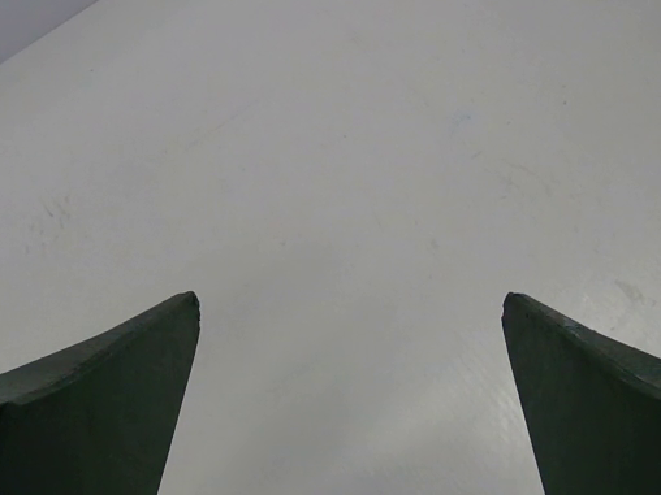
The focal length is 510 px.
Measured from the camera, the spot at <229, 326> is 39.6 cm away.
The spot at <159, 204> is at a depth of 45.5 cm.
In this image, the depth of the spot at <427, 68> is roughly 44.4 cm.
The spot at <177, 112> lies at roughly 49.2 cm from the camera.
